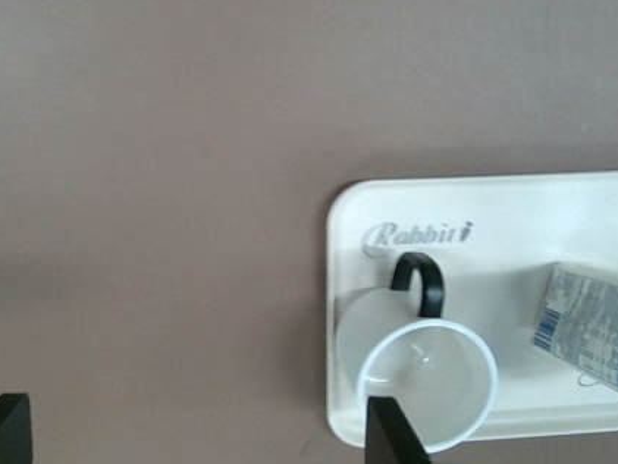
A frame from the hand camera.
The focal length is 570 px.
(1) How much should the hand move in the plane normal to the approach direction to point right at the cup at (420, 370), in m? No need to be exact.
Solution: 0.16 m to the right, 0.09 m down.
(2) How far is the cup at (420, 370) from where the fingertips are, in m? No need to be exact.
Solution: ~0.35 m.
